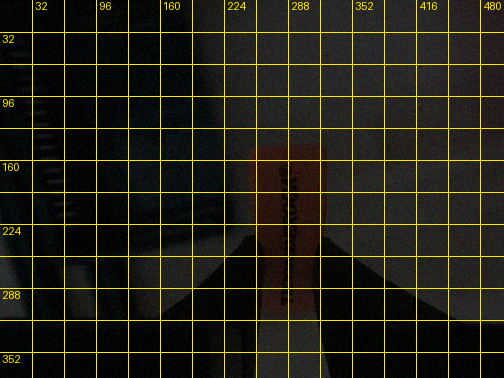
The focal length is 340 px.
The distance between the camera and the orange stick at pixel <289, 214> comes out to 9.4 centimetres.
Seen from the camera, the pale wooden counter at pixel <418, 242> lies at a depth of 21.8 centimetres.
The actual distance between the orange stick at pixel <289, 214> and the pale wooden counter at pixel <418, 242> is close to 16.0 centimetres.
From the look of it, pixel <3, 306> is 25.8 centimetres from the camera.
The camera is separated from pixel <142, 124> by 23.1 centimetres.
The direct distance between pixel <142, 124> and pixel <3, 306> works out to 18.0 centimetres.
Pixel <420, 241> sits 21.8 centimetres from the camera.
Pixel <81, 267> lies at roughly 25.0 centimetres from the camera.
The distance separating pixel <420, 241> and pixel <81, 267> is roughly 23.9 centimetres.
